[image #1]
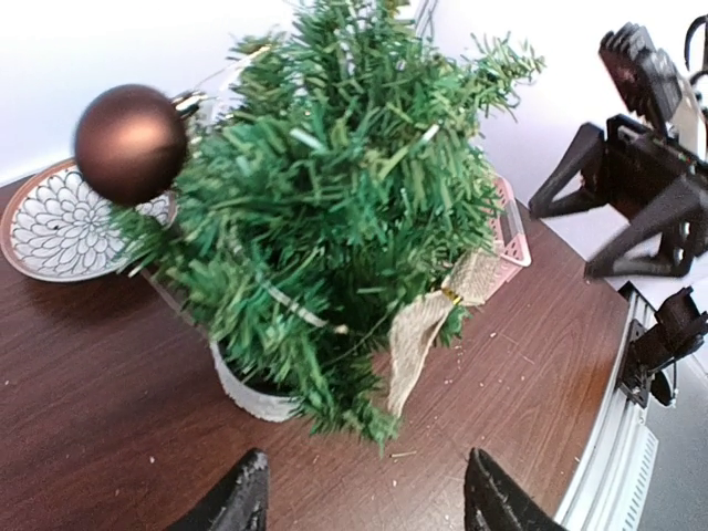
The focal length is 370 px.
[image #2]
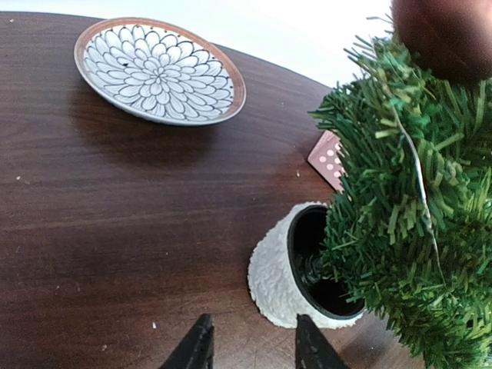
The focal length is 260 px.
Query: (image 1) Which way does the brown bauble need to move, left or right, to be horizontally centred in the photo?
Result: right
